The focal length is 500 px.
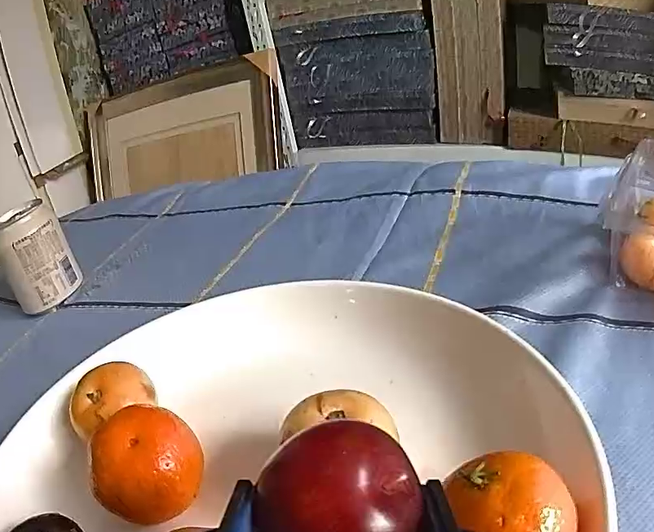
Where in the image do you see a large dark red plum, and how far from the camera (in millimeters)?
[341,507], 93 millimeters

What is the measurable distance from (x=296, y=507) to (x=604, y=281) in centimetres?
26.0

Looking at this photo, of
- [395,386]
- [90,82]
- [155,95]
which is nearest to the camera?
[395,386]

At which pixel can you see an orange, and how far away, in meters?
(512, 516), 0.116 meters

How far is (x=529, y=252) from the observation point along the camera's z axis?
0.320 m

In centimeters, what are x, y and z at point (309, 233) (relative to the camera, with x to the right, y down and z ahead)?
(-1.4, -2.6, 40.6)

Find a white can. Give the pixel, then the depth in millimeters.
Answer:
(35, 254), 370 millimeters

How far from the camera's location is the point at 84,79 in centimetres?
144.9

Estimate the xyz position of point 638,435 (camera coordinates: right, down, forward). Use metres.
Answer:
(0.137, 0.067, 0.179)

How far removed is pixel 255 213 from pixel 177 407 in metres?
0.258

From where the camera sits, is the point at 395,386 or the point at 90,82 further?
the point at 90,82

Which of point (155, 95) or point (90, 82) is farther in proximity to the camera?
point (90, 82)

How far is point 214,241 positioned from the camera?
16.97 inches

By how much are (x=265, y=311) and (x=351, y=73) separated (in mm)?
1086

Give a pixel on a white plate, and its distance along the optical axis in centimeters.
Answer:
[329,324], 25.3 centimeters

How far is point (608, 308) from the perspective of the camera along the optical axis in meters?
0.256

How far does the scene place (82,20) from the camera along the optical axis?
54.86 inches

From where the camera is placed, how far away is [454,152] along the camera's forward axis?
121.2 centimetres

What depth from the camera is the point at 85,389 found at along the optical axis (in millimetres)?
209

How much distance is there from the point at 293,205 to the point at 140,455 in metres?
0.328

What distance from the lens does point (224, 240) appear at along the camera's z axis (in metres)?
0.430
